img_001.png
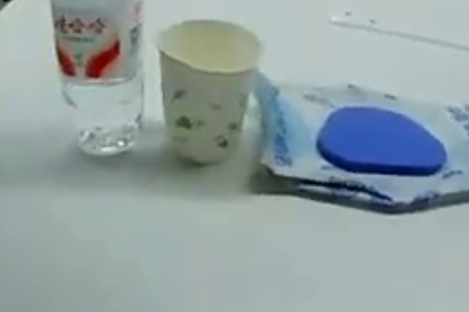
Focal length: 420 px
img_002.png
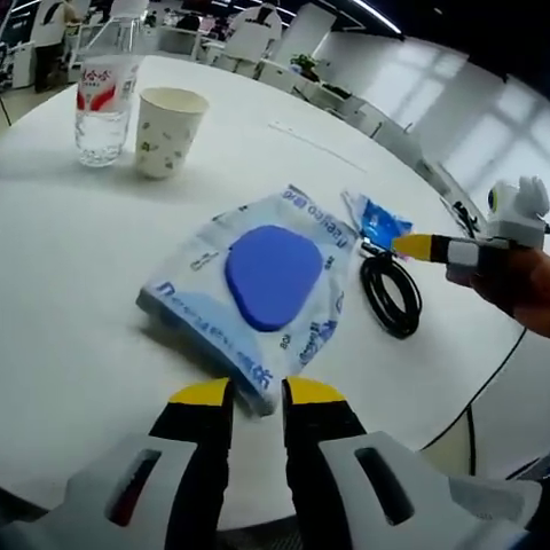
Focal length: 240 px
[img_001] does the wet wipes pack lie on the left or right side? right
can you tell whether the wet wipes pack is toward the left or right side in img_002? left
